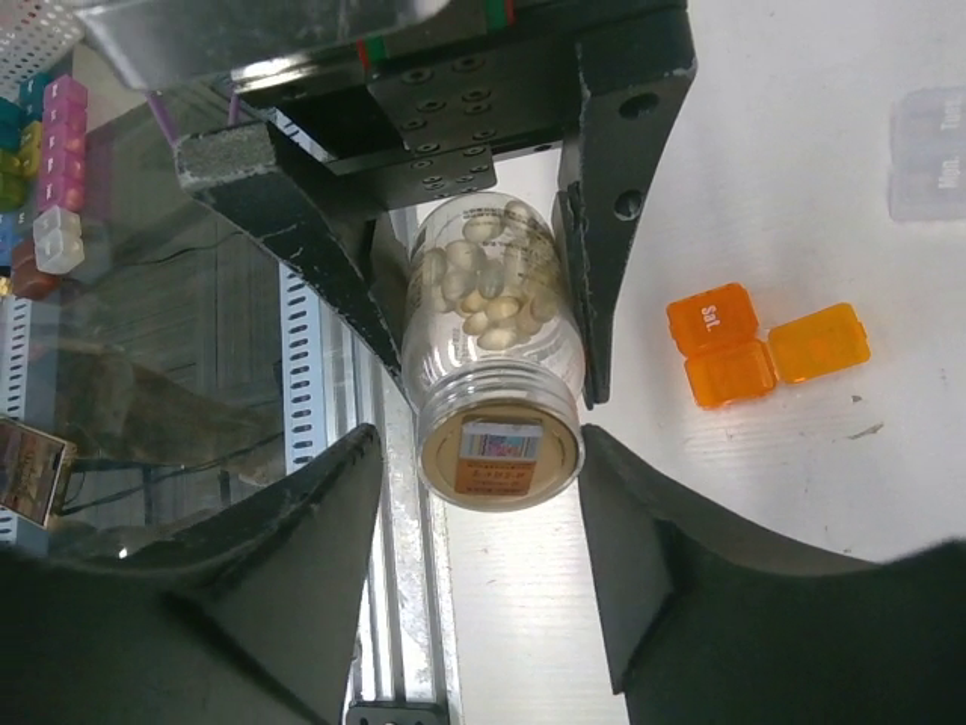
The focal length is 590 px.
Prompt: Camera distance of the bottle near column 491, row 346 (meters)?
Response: Roughly 0.144 meters.

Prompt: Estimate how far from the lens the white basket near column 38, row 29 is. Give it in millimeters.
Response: Roughly 594 millimeters.

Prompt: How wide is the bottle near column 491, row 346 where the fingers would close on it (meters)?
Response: Roughly 0.047 meters.

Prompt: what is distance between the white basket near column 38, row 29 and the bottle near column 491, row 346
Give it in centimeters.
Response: Roughly 72.4 centimeters.

